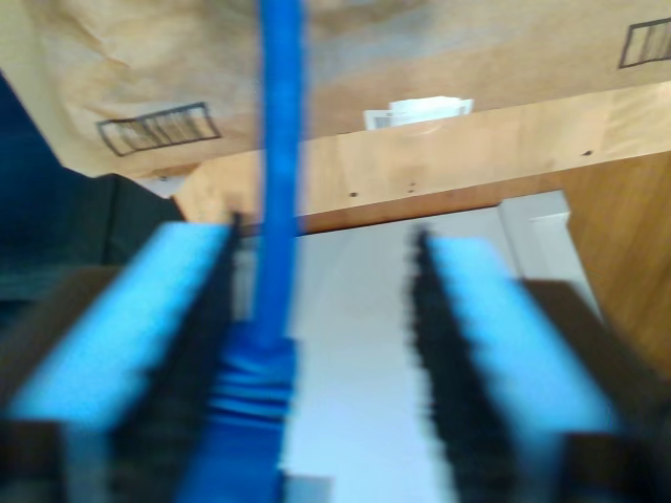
1. Can you tell how far the point at <237, 170> is from the camera?
1: 596 millimeters
2: 312 millimeters
1: 596 millimeters
2. Less than 2000 millimeters from the camera: is that where the point at <69, 264> is?
1: No
2: Yes
2: Yes
3. Need to know how much deeper the point at <41, 233> is than the point at <471, 128>.
1: 626 millimeters
2: 417 millimeters
2: 417 millimeters
4. Can you tell me whether the point at <360, 44> or the point at <535, 114> is closer to the camera?
1: the point at <360, 44>
2: the point at <535, 114>
1: the point at <360, 44>
5. Say the depth of the point at <460, 51>.
1: 402 millimeters
2: 819 millimeters
3: 198 millimeters
1: 402 millimeters
